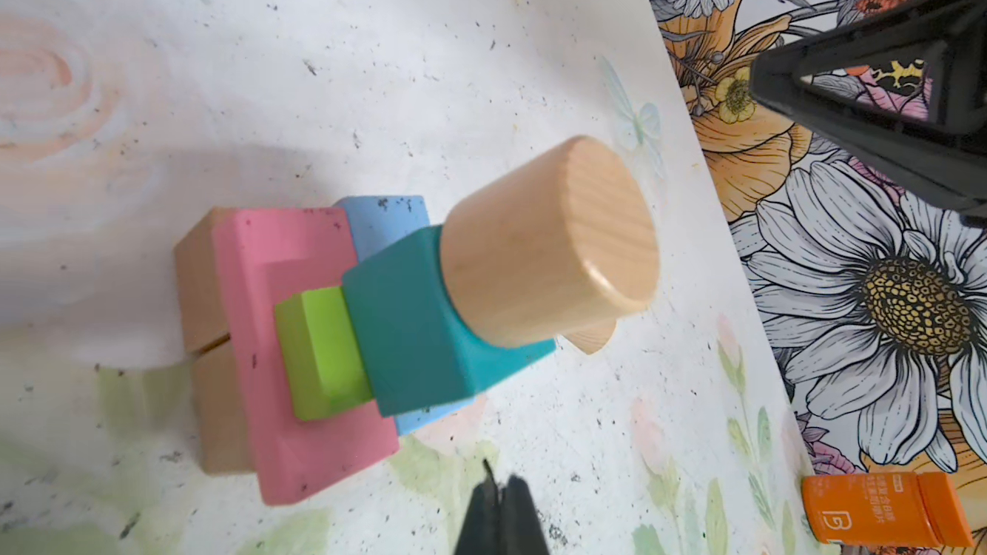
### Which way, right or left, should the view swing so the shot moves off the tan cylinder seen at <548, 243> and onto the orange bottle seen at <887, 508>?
right

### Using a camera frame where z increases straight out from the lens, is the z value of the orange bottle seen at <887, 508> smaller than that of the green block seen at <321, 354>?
no

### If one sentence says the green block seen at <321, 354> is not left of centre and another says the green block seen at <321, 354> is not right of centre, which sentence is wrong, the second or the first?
the first

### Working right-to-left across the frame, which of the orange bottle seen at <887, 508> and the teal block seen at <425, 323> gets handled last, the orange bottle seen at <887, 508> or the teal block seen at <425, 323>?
the teal block

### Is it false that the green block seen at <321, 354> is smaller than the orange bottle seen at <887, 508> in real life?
no

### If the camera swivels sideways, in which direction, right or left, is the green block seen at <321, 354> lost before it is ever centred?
right

